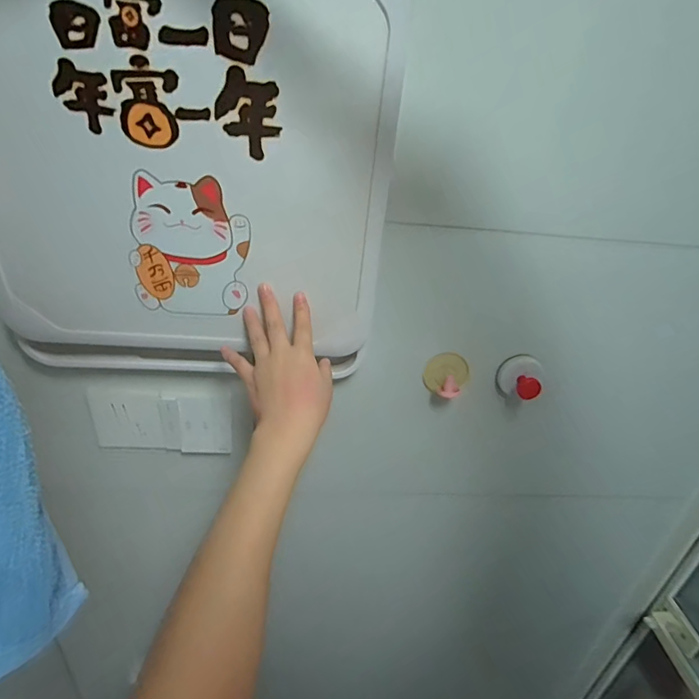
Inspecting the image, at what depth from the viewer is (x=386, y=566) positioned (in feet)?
3.589

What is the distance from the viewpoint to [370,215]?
43.2 cm

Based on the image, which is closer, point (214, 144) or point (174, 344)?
point (214, 144)

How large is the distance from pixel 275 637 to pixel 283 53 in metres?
1.190

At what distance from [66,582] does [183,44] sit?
14.82 inches

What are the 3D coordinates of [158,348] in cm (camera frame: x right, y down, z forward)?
(-21.0, -0.1, 50.6)

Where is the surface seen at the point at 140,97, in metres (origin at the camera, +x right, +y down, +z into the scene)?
(-0.169, -0.204, 0.372)

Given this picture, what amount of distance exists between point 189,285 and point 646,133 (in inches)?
29.54

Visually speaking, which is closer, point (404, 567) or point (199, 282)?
point (199, 282)

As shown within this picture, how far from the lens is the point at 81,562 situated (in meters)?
0.869

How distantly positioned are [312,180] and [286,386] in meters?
0.187

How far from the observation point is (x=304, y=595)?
1111 millimetres

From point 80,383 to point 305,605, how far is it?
2.759 feet

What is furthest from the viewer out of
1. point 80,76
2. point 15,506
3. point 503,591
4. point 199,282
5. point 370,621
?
point 370,621

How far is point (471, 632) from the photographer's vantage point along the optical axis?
1.052 meters

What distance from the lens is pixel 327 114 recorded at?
389 mm

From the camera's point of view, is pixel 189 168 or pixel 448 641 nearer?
pixel 189 168

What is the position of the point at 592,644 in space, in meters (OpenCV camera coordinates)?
(0.491, 0.595, 0.926)

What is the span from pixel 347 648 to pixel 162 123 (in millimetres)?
1192

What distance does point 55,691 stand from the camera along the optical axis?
81.3 centimetres

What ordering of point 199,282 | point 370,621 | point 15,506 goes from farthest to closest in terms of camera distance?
1. point 370,621
2. point 199,282
3. point 15,506

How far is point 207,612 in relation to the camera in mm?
271

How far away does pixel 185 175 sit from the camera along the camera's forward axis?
40.4 centimetres
